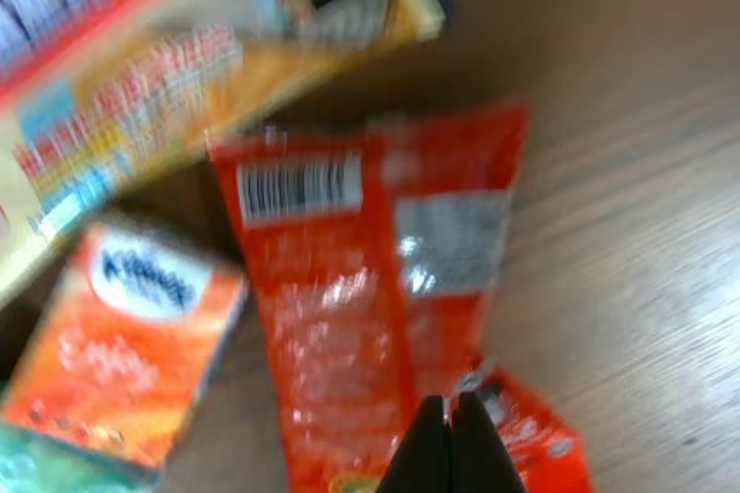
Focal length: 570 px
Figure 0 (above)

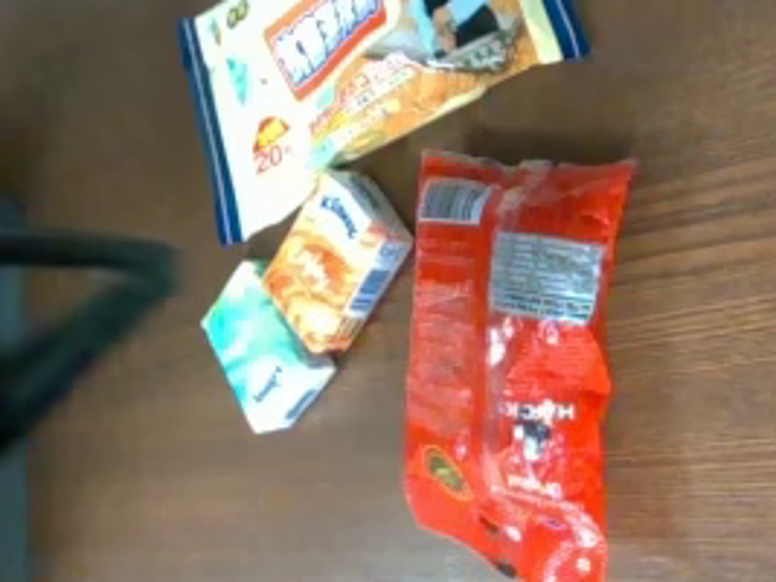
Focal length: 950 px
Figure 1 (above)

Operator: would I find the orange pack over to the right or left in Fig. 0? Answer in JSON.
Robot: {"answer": "left"}
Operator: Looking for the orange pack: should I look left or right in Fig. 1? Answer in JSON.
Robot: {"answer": "right"}
